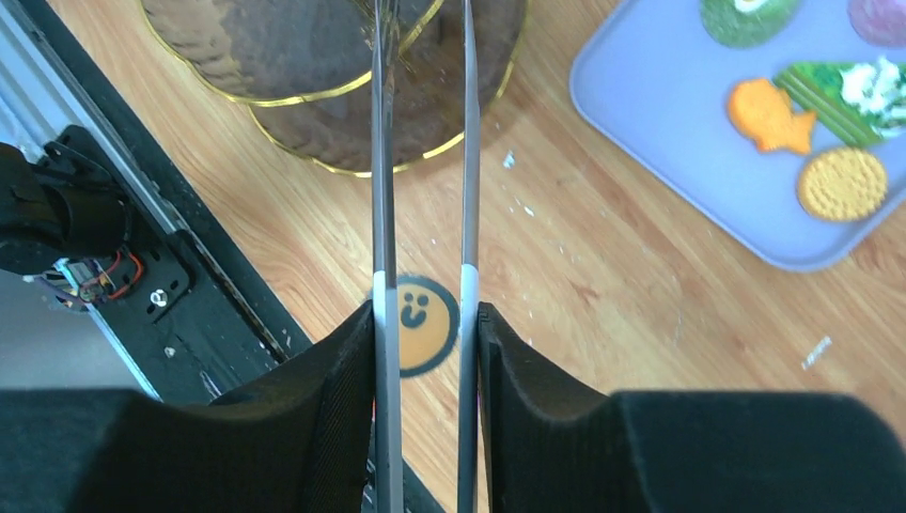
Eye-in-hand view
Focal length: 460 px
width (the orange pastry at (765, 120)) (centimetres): 3.6
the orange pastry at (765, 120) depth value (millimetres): 300
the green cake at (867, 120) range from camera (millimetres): 276
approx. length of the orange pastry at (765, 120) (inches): 2.5
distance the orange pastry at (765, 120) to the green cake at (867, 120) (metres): 0.051
